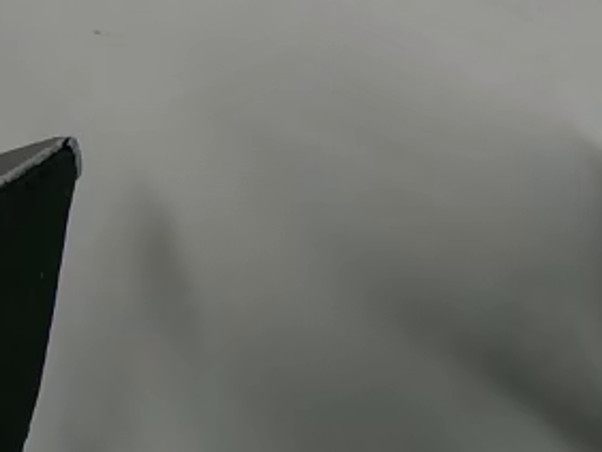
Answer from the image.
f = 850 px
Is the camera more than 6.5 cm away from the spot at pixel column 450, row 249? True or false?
True.

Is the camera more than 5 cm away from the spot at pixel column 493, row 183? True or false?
True.

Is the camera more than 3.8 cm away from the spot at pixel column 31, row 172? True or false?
True.

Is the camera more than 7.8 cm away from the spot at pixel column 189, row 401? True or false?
True.

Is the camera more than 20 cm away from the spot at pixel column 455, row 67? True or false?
False.

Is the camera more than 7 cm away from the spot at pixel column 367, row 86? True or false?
True.

